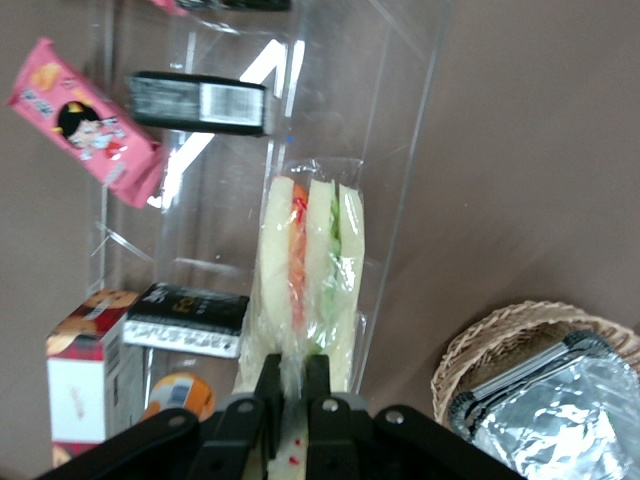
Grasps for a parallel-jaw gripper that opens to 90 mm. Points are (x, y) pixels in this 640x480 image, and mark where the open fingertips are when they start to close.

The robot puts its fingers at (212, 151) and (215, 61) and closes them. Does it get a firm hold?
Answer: Yes

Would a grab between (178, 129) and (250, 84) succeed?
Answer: No

